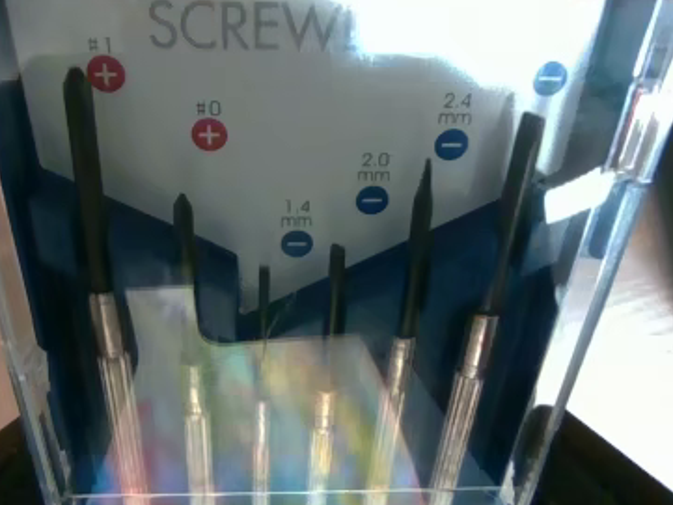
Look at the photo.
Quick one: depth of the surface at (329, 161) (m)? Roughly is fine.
The surface at (329, 161) sits about 0.08 meters away.

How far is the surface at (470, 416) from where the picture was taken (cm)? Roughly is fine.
9 centimeters or so.

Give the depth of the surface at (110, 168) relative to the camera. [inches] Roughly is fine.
It's about 3 inches away.

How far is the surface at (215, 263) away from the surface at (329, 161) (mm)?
I get 20 millimeters.

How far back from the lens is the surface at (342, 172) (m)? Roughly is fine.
Its depth is about 0.08 meters.

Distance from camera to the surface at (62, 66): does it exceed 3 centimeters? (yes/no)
Yes.

